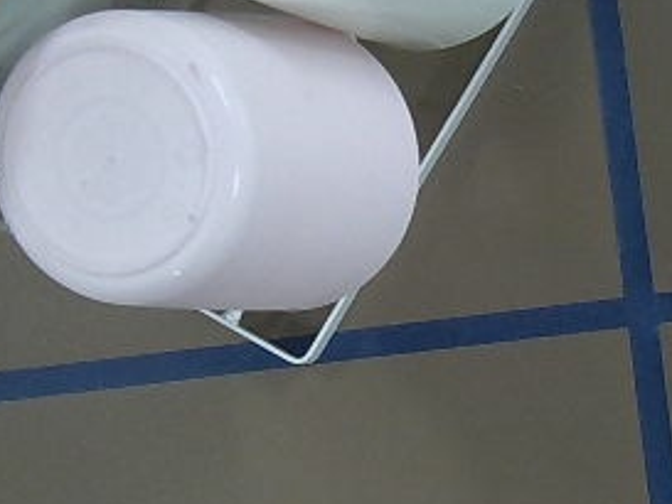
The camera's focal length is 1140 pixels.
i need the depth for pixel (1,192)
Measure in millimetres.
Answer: 243 millimeters.
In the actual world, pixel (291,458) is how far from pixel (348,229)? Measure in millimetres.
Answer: 139 millimeters.
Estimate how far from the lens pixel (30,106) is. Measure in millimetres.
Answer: 239 millimeters.
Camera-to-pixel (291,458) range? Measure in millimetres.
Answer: 383 millimeters.
